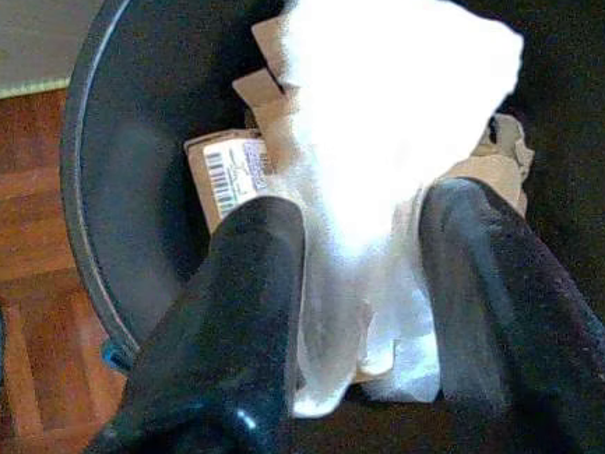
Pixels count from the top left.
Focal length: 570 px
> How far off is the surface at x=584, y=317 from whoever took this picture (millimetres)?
Roughly 60 millimetres
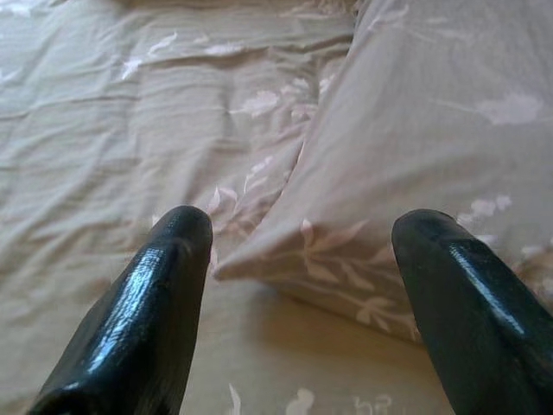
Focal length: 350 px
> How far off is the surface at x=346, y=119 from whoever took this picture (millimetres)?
Roughly 361 millimetres
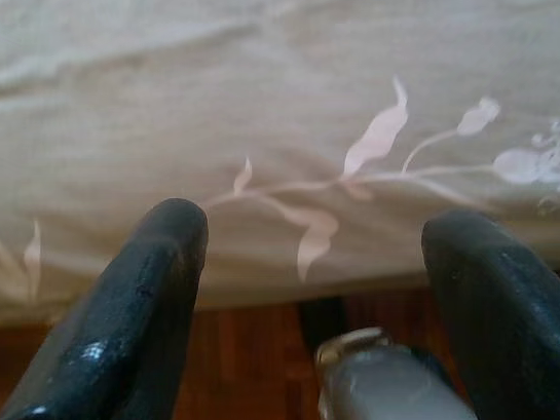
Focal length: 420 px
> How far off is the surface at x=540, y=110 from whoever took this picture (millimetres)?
Roughly 251 millimetres
